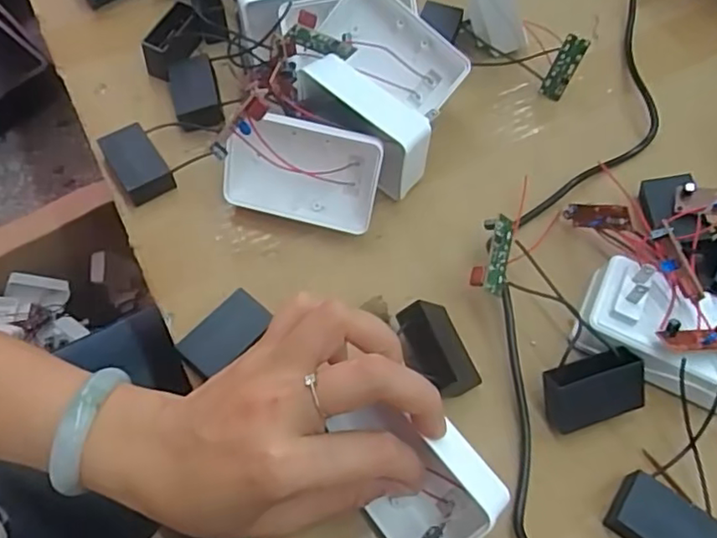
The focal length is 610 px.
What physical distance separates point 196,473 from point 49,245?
0.86 m

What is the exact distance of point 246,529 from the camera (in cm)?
26.0

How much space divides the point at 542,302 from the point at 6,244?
0.91 m

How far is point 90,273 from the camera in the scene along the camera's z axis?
1018mm

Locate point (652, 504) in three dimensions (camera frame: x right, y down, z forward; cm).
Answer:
(13.8, 11.1, 28.8)

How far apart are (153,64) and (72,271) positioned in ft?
2.26

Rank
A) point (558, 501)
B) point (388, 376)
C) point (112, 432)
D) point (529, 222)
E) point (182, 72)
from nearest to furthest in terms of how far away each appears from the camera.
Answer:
point (388, 376)
point (112, 432)
point (558, 501)
point (529, 222)
point (182, 72)

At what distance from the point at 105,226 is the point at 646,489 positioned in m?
0.92

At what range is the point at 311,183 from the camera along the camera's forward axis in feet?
1.22

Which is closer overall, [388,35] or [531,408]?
[531,408]

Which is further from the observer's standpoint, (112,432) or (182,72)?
(182,72)

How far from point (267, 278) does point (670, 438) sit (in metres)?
0.24

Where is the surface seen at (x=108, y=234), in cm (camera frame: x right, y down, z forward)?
(-41.1, -5.7, 100.4)

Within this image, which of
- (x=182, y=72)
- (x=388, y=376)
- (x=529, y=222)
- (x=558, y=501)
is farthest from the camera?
(x=182, y=72)

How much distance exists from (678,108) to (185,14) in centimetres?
35.4

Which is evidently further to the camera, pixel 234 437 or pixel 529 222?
pixel 529 222

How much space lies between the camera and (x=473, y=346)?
0.34 meters

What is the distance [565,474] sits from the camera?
1.025ft

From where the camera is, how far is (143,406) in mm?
285

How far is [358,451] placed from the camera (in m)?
0.24

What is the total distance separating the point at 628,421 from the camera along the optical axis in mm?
325

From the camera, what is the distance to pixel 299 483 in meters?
0.23

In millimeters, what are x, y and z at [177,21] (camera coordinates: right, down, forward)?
(-125, -170, 420)
